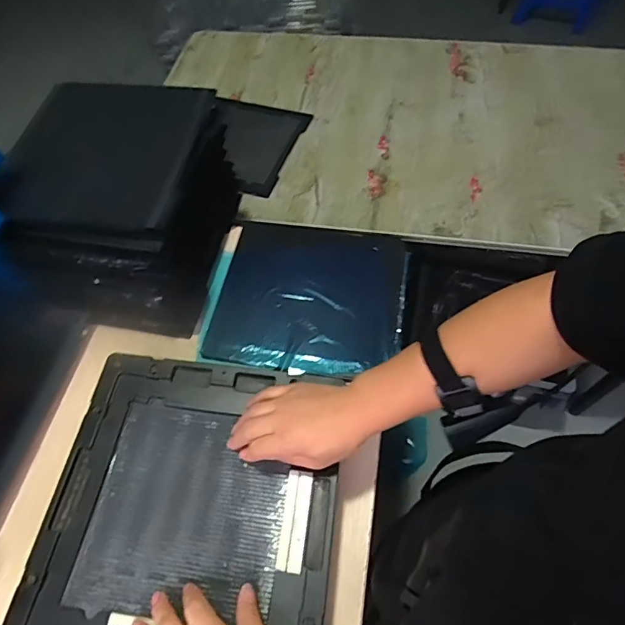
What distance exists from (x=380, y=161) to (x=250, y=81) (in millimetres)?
370

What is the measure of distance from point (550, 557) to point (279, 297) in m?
0.425

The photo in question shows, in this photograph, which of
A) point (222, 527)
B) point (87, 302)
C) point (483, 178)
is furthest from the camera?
point (483, 178)

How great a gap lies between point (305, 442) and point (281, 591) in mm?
129

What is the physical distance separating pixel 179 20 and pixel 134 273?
2.976 feet

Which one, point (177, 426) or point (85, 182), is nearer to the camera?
point (177, 426)

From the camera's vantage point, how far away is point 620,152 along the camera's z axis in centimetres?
87.9

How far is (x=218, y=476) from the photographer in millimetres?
483

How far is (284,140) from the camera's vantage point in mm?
891

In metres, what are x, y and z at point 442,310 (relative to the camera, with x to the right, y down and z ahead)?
(0.369, -0.007, 1.345)

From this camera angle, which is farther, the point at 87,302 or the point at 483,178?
the point at 483,178

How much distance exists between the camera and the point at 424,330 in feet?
4.535

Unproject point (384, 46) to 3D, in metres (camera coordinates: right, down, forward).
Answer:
(0.152, -0.566, 0.990)

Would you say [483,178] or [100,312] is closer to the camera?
[100,312]

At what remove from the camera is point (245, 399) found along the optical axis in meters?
0.515

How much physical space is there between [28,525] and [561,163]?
990 mm

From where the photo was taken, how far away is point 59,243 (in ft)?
1.709

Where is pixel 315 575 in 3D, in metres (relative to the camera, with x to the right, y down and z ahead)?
(0.002, 0.236, 0.433)

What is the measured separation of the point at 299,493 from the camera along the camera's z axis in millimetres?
467

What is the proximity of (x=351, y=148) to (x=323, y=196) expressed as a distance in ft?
0.428

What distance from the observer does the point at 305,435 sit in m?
0.440

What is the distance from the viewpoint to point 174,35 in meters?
1.139

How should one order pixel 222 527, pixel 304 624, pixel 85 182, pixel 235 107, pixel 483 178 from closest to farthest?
1. pixel 304 624
2. pixel 222 527
3. pixel 85 182
4. pixel 483 178
5. pixel 235 107
